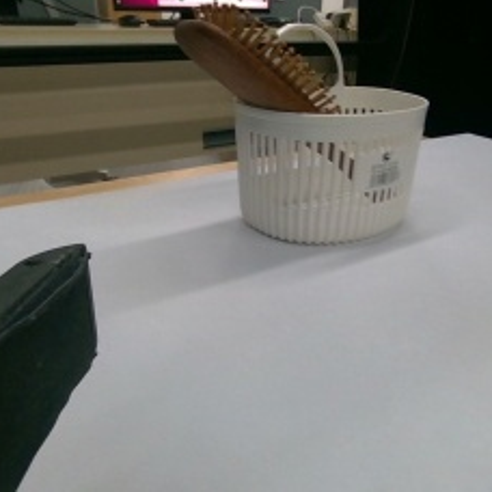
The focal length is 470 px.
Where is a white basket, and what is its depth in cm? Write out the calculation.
Pixel: (326, 162)
Endpoints: (235, 120), (415, 155)
Size in the image = sqrt((415 - 235)^2 + (155 - 120)^2) = 183 px
Physical size: about 14.1 cm
Distance from the camera = focal length * physical size / size in the image = 470 * 14.1 / 183 = 36.2 cm
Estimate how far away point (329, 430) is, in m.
0.20
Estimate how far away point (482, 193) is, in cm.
48.3
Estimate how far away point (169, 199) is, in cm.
45.1
